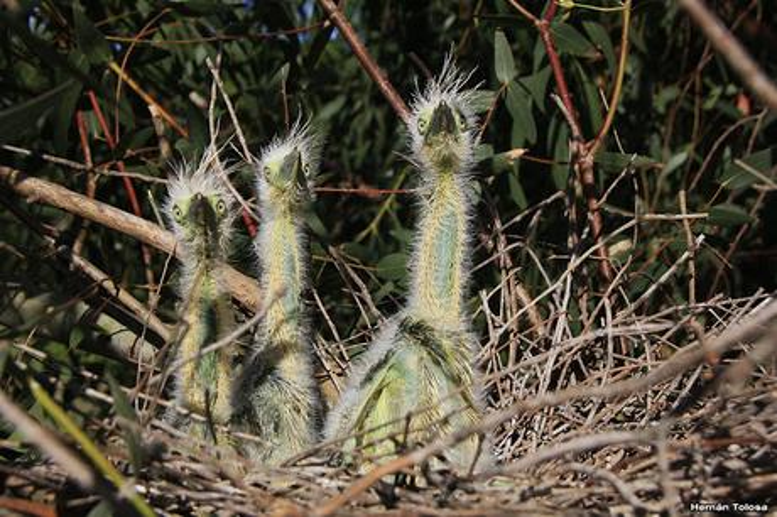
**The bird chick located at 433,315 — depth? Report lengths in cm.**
around 103.7 centimeters

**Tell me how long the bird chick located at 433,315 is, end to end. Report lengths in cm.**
around 25.0 centimeters

